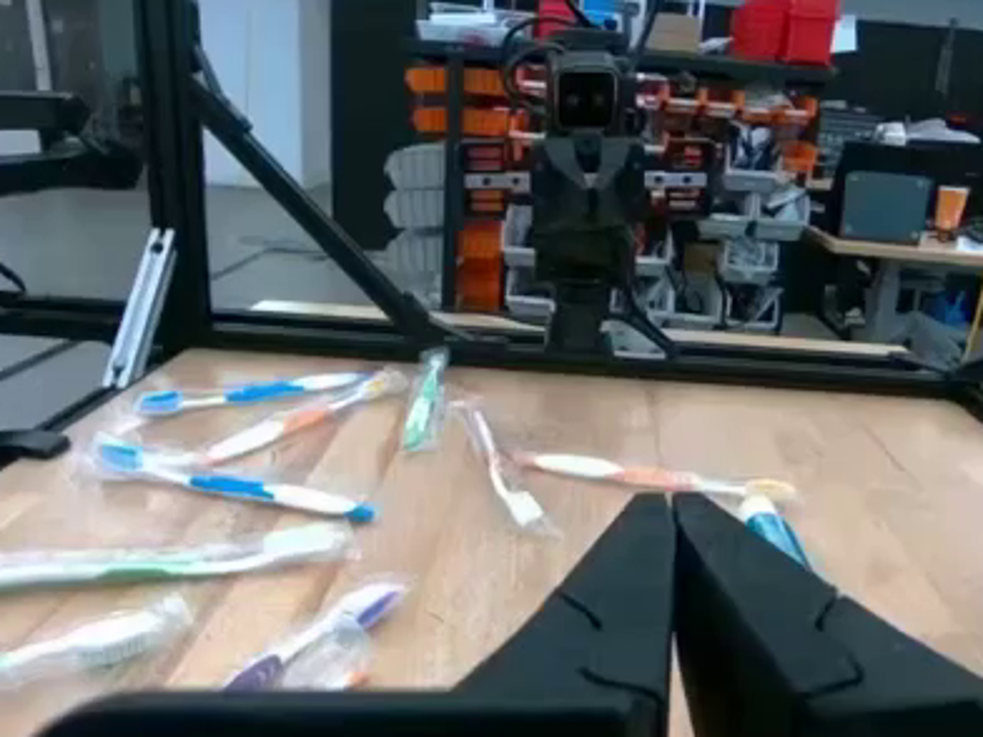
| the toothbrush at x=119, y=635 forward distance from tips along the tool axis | 18.8 centimetres |
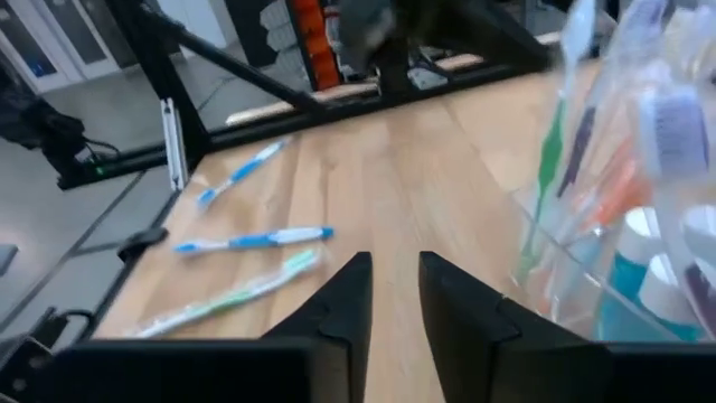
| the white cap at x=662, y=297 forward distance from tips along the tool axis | 3.0 centimetres |
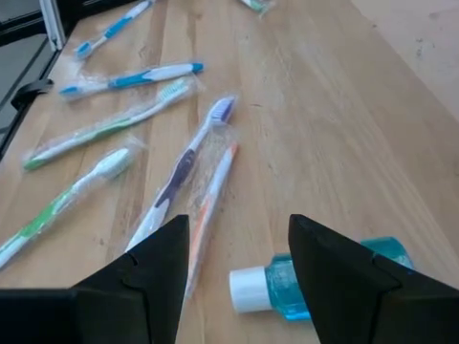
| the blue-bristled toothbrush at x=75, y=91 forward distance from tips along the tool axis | 30.1 centimetres |
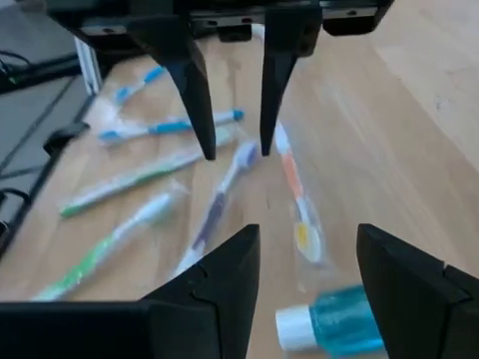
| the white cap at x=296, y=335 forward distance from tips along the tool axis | 3.8 centimetres |
